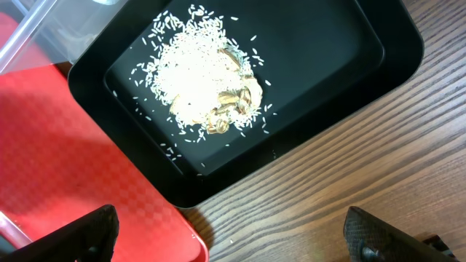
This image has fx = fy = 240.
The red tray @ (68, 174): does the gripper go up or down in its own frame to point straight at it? For pointing at the red tray @ (68, 174), the required vertical shift in the gripper's own frame is down.
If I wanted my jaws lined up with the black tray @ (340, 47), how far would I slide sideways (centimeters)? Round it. Close to 10 centimeters right.
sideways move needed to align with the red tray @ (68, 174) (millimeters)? Roughly 226 millimeters left for the red tray @ (68, 174).
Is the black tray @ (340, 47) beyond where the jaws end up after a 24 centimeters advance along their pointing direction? no
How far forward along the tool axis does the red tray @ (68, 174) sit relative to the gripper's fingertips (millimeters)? 197 millimeters from the fingertips.
